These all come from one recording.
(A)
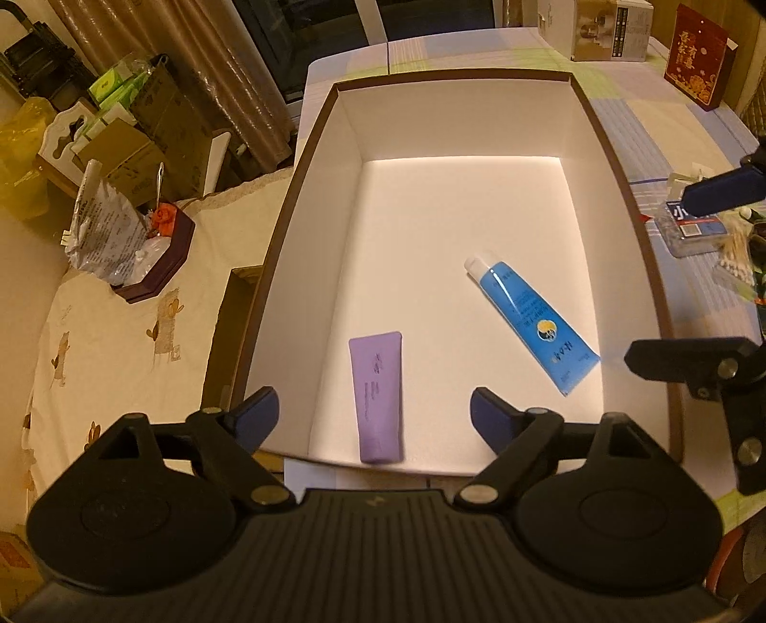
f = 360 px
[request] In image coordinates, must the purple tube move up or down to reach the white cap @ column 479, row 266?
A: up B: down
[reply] A
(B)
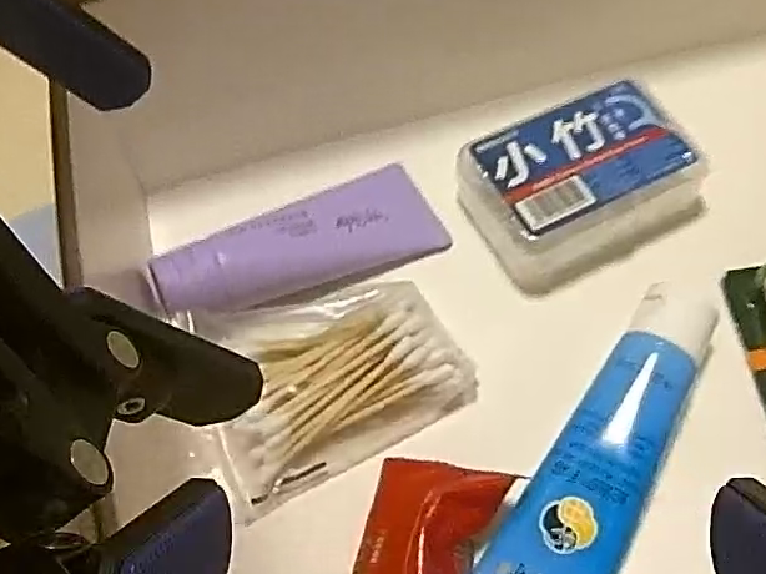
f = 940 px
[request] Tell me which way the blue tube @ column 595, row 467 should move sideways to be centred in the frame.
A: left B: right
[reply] A
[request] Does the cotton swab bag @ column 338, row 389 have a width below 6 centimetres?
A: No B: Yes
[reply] A
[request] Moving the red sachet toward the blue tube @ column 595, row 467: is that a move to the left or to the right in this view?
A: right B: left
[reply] A
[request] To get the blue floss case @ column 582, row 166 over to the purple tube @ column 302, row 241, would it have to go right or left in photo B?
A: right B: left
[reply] B
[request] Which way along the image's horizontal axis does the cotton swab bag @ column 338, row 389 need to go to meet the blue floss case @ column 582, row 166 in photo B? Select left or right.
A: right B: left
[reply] A
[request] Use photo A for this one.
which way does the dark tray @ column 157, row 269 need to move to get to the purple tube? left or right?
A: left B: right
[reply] B
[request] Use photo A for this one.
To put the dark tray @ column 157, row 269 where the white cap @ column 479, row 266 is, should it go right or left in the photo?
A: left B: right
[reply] B
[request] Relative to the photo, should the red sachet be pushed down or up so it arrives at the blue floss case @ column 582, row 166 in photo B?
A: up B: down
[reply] A
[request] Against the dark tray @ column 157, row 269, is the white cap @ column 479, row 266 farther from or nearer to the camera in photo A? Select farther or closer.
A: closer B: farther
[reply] A
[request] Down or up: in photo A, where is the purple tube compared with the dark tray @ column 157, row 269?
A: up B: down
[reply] B
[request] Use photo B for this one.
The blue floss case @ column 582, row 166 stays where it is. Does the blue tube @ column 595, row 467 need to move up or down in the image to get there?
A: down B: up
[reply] B
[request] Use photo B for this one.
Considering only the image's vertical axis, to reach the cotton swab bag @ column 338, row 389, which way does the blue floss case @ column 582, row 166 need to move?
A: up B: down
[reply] B
